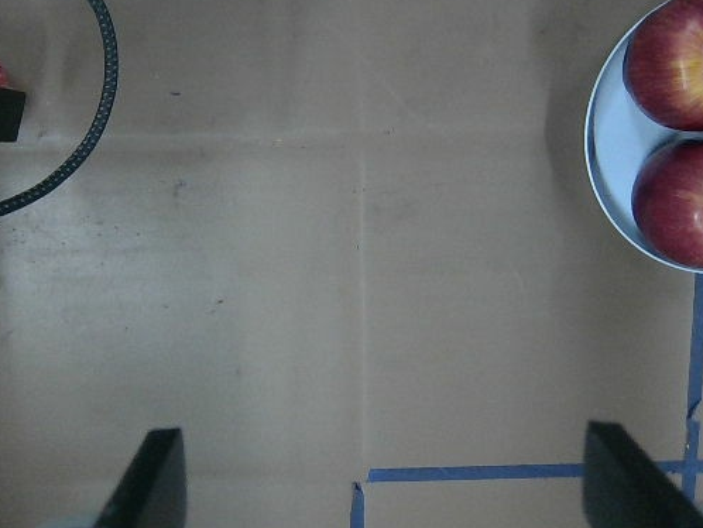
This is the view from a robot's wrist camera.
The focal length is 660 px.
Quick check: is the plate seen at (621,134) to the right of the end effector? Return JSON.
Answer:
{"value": true}
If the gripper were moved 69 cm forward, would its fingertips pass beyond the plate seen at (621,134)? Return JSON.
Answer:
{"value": true}
